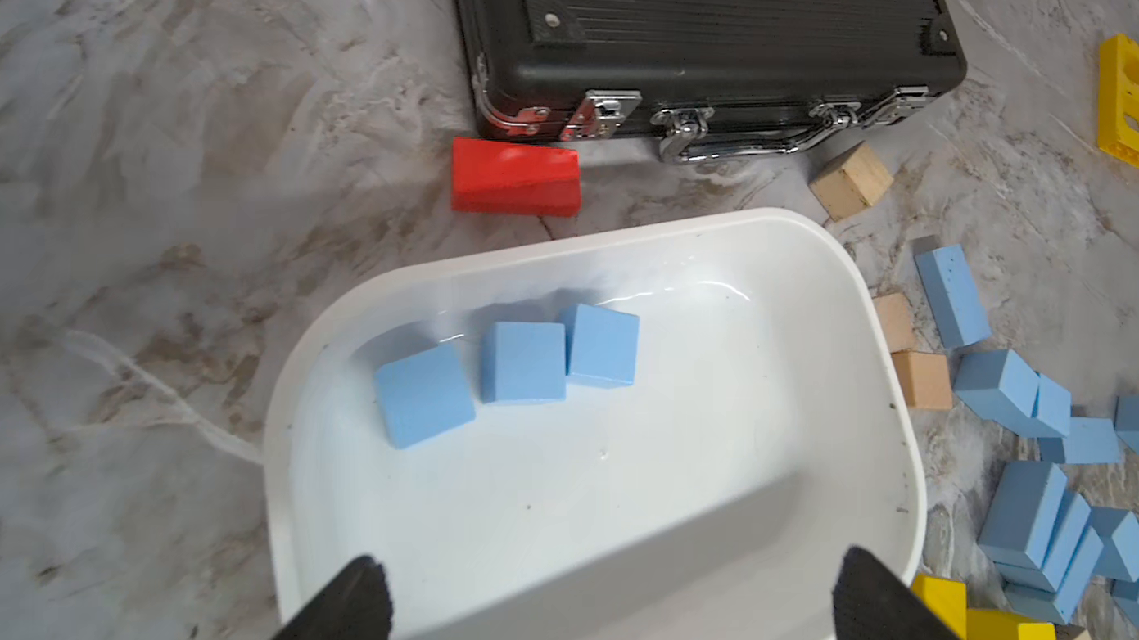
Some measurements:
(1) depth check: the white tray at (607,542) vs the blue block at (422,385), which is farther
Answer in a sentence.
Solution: Of the two, the white tray at (607,542) and the blue block at (422,385), the farther is the white tray.
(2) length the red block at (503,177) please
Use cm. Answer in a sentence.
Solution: A ruler laid along the red block at (503,177) would read about 5.9 centimeters.
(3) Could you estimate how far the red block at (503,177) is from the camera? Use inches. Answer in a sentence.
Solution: The red block at (503,177) lies at roughly 10.0 inches from the camera.
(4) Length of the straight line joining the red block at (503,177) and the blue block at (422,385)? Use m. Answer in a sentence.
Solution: A string stretched from the red block at (503,177) to the blue block at (422,385) would measure 0.095 meters.
